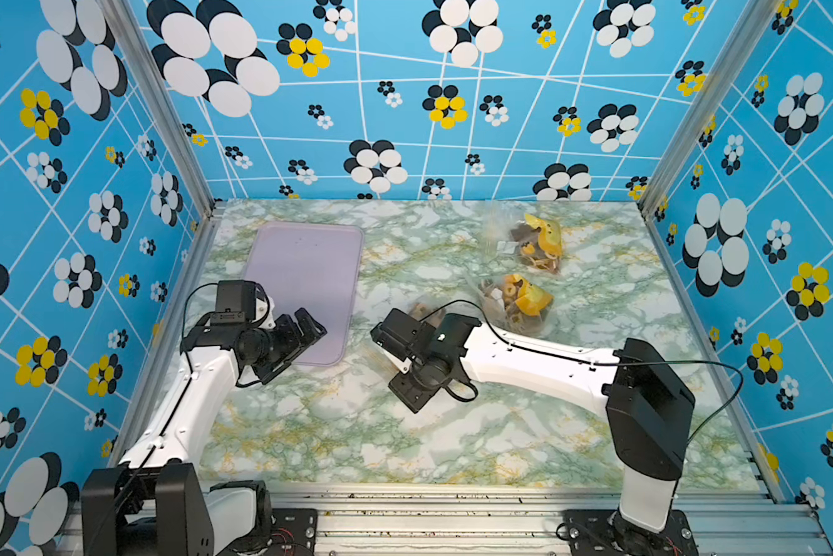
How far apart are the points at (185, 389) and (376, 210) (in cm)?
77.7
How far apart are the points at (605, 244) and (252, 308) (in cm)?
86.9
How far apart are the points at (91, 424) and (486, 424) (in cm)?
71.9
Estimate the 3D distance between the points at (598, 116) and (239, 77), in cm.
81.4
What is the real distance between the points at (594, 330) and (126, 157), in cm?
103.9
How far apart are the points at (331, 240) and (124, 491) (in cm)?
76.2
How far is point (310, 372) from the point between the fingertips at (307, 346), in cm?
10.4
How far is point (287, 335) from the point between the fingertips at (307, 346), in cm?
10.4
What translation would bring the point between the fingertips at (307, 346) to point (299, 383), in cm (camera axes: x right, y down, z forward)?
-2.9, 8.7, 6.3
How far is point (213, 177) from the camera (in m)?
1.198
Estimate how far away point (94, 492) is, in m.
0.404
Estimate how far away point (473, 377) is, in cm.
59.1
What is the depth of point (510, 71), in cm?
98.5
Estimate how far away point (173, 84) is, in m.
0.999
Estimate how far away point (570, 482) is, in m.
0.804
